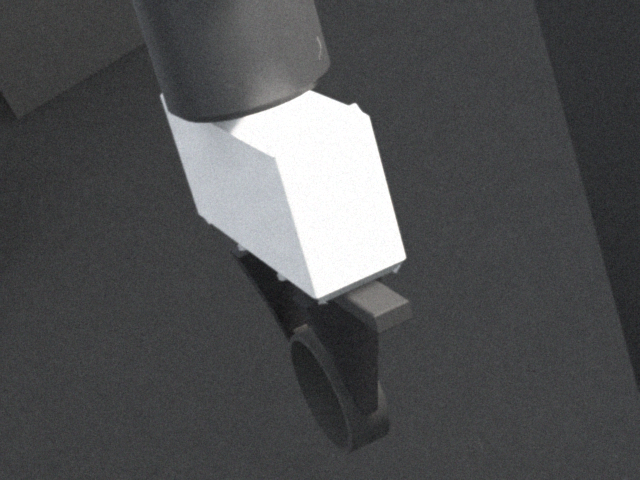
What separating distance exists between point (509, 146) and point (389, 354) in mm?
454

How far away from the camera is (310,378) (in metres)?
0.460

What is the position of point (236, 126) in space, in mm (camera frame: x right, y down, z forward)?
(-24, -33, 382)

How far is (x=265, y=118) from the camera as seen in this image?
0.375m

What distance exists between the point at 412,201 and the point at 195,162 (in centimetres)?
169.7

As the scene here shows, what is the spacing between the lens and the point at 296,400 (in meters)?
1.881

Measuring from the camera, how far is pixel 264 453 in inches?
71.90

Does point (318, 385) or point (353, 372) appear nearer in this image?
point (353, 372)

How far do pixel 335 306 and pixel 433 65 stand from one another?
202.3 centimetres

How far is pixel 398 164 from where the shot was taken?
7.228 feet

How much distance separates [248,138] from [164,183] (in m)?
2.034

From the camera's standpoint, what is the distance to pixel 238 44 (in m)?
0.370

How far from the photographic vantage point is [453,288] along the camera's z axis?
1943mm

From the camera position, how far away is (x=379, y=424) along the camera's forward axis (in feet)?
1.406

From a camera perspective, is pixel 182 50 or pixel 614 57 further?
pixel 614 57

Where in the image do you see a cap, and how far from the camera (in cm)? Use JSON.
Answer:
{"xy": [327, 399], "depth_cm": 46.0}

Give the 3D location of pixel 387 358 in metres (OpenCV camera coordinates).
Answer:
(0.096, 0.168, 1.882)

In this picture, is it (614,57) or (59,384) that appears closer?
(614,57)
